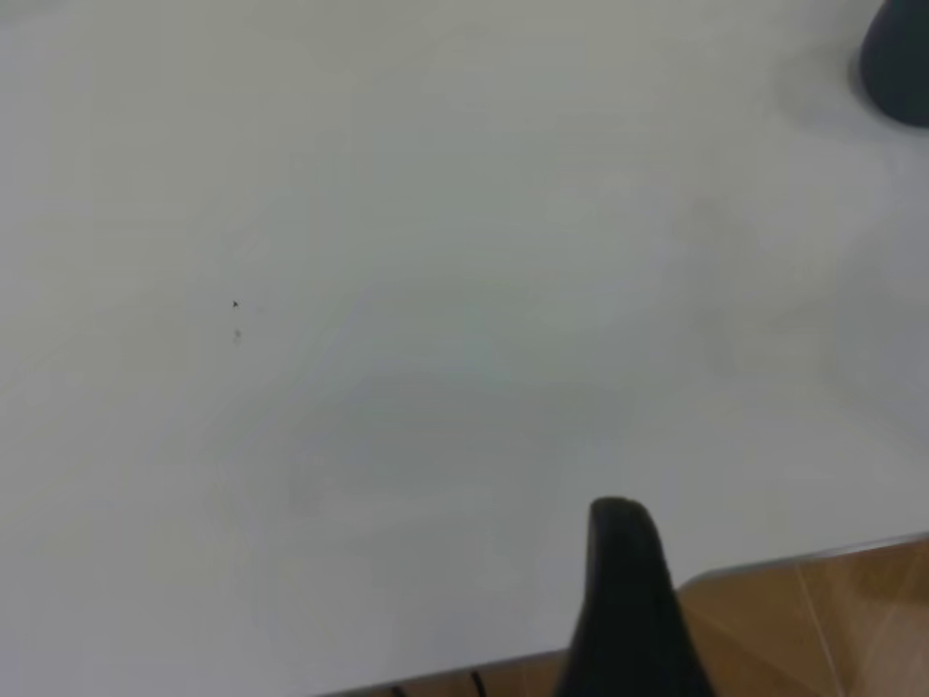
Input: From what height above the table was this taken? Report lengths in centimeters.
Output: 46.6 cm.
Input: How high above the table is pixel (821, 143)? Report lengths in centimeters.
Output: 0.0 cm.
